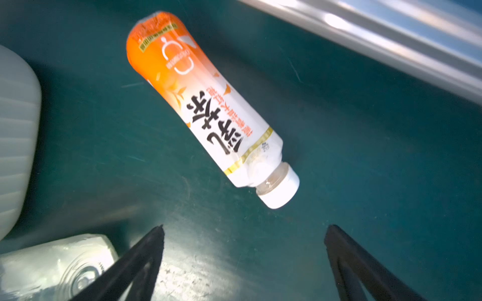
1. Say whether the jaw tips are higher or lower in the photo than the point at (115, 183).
In the photo, the jaw tips appear lower than the point at (115, 183).
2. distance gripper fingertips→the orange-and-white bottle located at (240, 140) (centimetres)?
The orange-and-white bottle located at (240, 140) is 6.8 centimetres away.
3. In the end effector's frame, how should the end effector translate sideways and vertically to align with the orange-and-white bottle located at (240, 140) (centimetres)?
The sideways and vertical offset from the gripper's axis to the orange-and-white bottle located at (240, 140) is 0.1 centimetres left and 3.0 centimetres up.
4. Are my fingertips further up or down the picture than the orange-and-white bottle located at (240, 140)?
The fingertips are further down in the picture.
